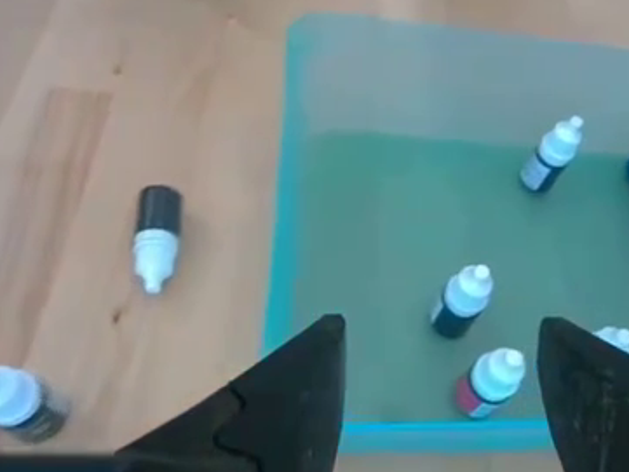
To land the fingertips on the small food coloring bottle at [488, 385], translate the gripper 2.6 centimetres right, 6.4 centimetres down and 8.6 centimetres forward.
